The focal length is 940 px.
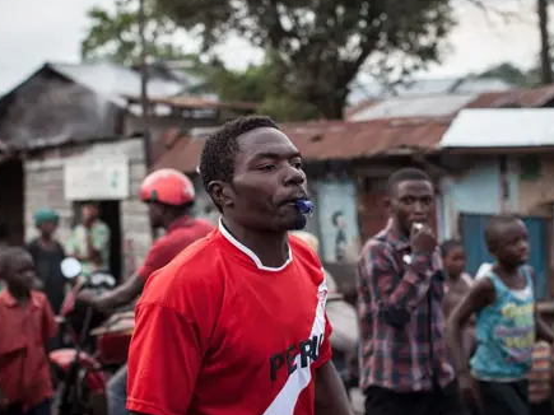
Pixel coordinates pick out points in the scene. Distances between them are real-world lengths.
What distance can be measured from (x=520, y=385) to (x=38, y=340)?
338 centimetres

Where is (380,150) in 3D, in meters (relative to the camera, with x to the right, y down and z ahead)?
(1.13, -0.62, 10.32)

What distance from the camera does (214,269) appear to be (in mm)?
2765

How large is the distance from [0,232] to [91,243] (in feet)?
18.2

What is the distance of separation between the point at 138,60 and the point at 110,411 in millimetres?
24074

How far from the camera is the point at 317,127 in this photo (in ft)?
39.9

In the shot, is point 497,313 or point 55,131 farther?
point 55,131

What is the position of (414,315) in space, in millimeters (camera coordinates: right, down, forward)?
(737, 577, 5066)

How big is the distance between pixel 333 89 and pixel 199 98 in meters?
2.85

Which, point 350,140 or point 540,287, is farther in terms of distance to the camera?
point 350,140

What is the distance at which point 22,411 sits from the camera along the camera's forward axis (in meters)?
6.68

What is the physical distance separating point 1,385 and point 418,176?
11.0 feet

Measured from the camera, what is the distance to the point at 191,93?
2174 centimetres

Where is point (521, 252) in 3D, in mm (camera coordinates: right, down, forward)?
(1460, 270, 5632)

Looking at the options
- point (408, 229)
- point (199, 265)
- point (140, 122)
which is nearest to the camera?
point (199, 265)

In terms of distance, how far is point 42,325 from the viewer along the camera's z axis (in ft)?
22.7

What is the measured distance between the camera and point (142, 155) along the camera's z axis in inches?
571

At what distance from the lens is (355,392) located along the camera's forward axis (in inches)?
315

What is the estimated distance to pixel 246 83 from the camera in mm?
21540

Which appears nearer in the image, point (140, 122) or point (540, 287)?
point (540, 287)

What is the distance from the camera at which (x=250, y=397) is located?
2.79 m

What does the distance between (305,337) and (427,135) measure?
7411 mm

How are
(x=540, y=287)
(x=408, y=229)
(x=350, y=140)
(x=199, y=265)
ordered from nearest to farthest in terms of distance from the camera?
(x=199, y=265)
(x=408, y=229)
(x=540, y=287)
(x=350, y=140)
